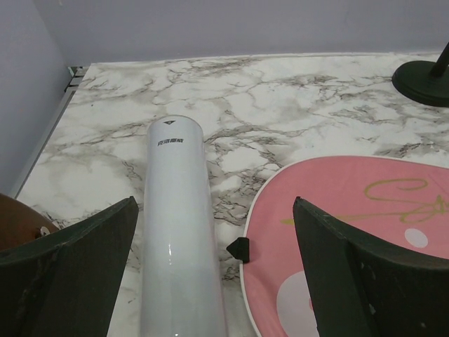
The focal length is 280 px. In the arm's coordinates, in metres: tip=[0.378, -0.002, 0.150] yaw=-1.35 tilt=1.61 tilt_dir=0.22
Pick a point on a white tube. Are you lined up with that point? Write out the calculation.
White tube: at (181, 291)
Where the gripper would land if it went straight down: (220, 277)
Error right in the picture ≈ -0.028 m
Error up in the picture ≈ -0.018 m
Picture right, in the arm's axes = (cos(yaw), sin(yaw)) = (cos(-1.35), sin(-1.35)) = (0.219, -0.976)
Picture up, in the arm's axes = (-sin(yaw), cos(yaw)) = (0.976, 0.219)
Move = error right · picture right + error up · picture up = -0.028 · (0.219, -0.976) + (-0.018) · (0.976, 0.219) = (-0.024, 0.023) m
Goal = tip + move = (0.378, -0.002) + (-0.024, 0.023) = (0.354, 0.021) m
Distance to move = √((-0.024)² + 0.023²) = 0.033 m
Lined up (within 0.02 m)? 0.033 ≥ 0.02, so no
